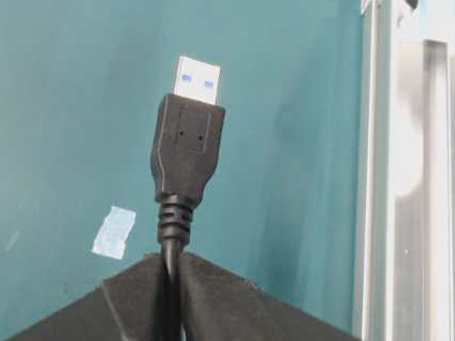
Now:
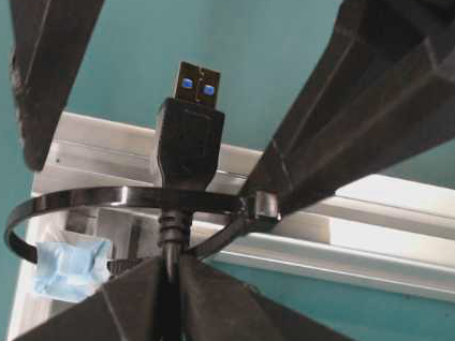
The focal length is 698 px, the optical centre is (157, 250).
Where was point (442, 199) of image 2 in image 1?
out of view
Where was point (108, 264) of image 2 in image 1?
out of view
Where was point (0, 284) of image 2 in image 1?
[347, 59]
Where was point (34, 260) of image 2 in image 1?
[414, 3]
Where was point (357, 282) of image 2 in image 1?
out of view
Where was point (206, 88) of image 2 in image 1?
moved
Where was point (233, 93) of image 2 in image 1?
out of view
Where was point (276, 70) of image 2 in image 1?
out of view
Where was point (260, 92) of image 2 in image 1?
out of view
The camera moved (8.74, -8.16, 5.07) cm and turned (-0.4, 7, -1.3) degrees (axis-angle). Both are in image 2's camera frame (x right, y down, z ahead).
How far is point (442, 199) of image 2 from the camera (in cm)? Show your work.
Same point in image 1: out of view, so can't triangulate
Estimated depth: about 21.6 cm
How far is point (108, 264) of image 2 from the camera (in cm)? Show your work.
Same point in image 1: out of view, so can't triangulate
Estimated depth: about 18.3 cm
